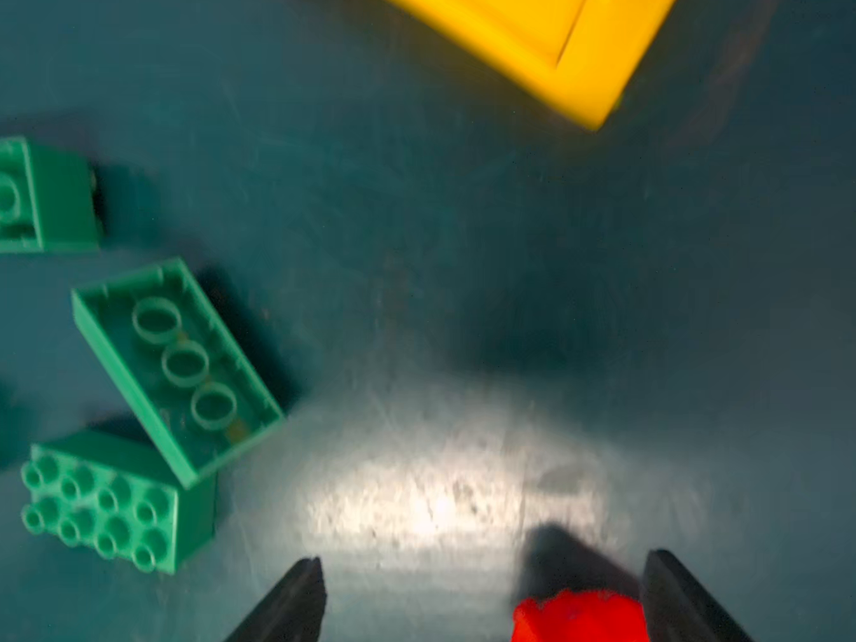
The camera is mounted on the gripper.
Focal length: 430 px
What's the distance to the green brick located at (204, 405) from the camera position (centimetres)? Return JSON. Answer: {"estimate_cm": 13.9}
